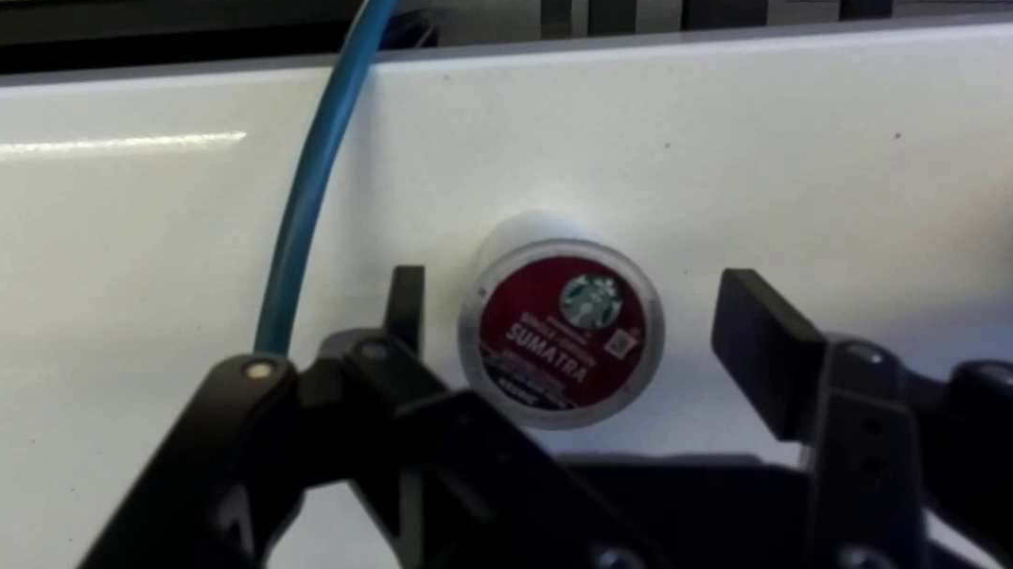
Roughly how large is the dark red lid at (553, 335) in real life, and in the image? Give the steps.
Real span ≈ 4.9 cm
Edge pixels: (459, 335), (663, 335)
Apparent span = 663 - 459 = 204 px
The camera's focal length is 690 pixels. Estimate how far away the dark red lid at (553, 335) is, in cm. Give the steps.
Depth = focal length × real span / apparent span = 690 × 4.9 / 204 = 16.6 cm
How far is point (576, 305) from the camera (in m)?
0.16
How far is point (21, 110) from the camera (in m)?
0.19
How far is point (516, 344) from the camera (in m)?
0.17
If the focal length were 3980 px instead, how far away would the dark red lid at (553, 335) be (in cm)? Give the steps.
Depth = focal length × real span / apparent span = 3980 × 4.9 / 204 = 95.6 cm
